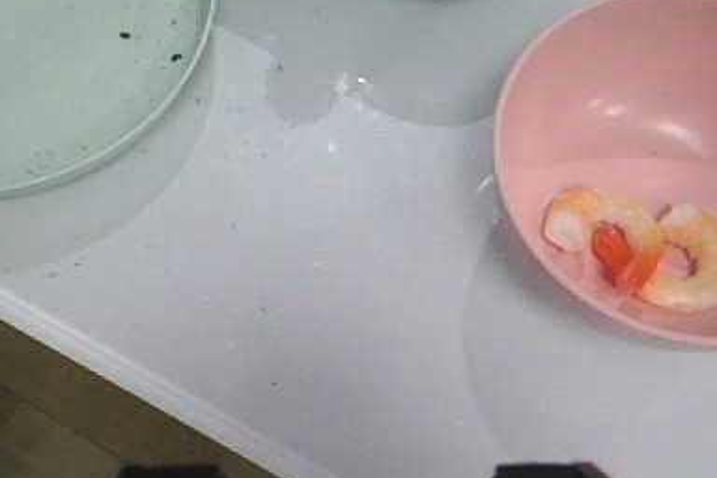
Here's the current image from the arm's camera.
the shrimp @ (587,213) longest dimension ... 4.4 centimetres
estimated depth of the pink bowl ... 35.7 centimetres
